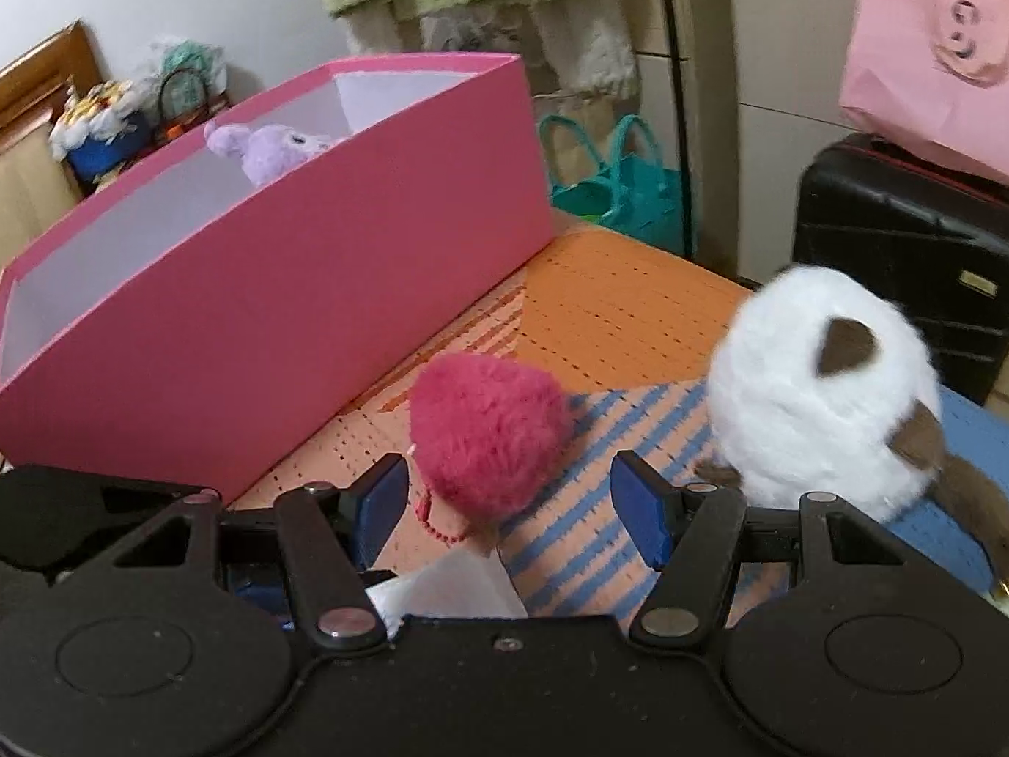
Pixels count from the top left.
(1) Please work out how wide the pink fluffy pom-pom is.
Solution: I'd put it at 0.05 m.
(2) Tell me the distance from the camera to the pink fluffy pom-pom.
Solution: I'd estimate 0.18 m.
